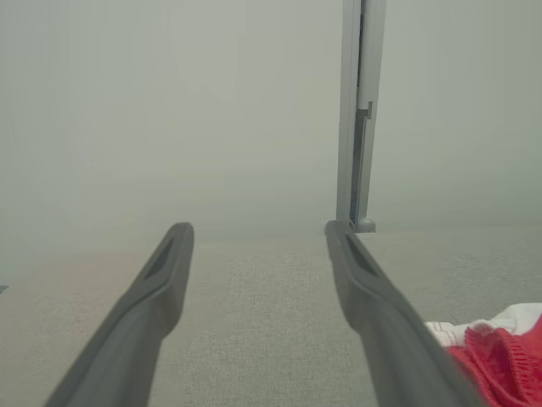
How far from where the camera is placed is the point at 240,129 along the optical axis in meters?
0.656

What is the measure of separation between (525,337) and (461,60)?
0.539m

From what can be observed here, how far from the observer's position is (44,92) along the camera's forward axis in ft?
2.032

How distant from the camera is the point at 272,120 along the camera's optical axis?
64.8 cm

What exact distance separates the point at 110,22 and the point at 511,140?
0.794m

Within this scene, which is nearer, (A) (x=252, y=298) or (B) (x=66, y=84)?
(A) (x=252, y=298)

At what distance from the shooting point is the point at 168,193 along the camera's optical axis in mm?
718

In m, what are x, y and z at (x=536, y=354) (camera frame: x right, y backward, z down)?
(0.177, -0.225, 0.101)

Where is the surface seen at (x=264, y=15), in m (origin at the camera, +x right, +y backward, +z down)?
(-0.011, -0.568, -0.329)

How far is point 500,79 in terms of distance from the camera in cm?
61.3

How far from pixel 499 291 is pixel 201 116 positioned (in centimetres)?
54.0

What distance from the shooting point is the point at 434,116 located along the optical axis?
64.9 cm

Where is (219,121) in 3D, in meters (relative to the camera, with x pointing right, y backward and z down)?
(-0.101, -0.649, -0.160)

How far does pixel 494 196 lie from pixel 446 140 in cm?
17.4

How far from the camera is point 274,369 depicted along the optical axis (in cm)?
27.6

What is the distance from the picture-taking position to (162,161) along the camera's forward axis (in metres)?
0.685

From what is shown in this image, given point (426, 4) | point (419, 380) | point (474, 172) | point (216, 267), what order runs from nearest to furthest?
point (419, 380)
point (216, 267)
point (426, 4)
point (474, 172)

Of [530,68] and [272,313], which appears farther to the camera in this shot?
[530,68]

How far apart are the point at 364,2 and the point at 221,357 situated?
604mm

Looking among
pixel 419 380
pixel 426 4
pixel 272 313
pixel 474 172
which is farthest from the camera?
pixel 474 172

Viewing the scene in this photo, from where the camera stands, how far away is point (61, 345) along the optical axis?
314 mm

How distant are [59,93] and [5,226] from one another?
36.1 cm

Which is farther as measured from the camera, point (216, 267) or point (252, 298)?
point (216, 267)
